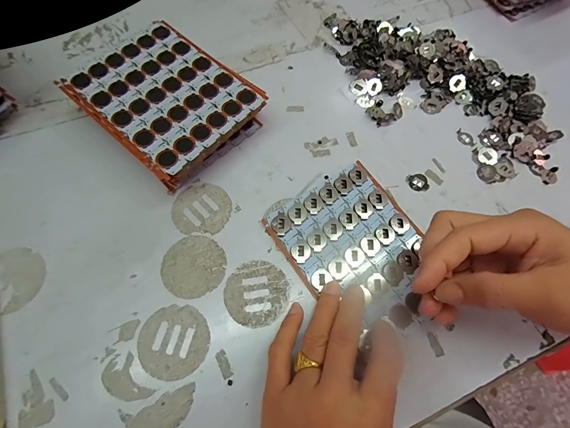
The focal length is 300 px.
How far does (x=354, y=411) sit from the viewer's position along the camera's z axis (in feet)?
0.57

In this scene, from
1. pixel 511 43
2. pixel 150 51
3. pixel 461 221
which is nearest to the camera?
pixel 461 221

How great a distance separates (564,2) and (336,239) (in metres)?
0.49

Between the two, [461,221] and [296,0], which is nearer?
[461,221]

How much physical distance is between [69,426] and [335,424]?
0.612 feet

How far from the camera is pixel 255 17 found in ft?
1.28

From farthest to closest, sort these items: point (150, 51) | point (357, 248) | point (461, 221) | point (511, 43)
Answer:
point (511, 43), point (150, 51), point (357, 248), point (461, 221)

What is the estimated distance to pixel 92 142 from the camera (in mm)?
306

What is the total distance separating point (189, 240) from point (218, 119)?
0.361ft

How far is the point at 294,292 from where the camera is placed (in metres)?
0.26

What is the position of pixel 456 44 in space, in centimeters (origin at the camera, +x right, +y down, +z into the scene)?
(20.9, -20.6, 36.8)

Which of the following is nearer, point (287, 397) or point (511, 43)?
point (287, 397)

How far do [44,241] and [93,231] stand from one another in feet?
0.13

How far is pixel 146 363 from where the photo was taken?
23.1 centimetres

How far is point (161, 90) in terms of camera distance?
0.28 metres

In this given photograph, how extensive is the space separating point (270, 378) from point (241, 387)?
0.04 m

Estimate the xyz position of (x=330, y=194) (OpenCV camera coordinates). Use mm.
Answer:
(43, -18, 286)

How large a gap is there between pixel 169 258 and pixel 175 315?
1.91 inches

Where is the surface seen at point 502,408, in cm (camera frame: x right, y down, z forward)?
(65.1, 58.3, 90.5)

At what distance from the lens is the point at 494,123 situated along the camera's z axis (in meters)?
0.33

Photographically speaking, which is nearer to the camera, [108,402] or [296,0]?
[108,402]

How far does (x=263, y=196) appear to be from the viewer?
291 mm

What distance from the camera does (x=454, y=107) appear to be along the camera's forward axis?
1.119ft
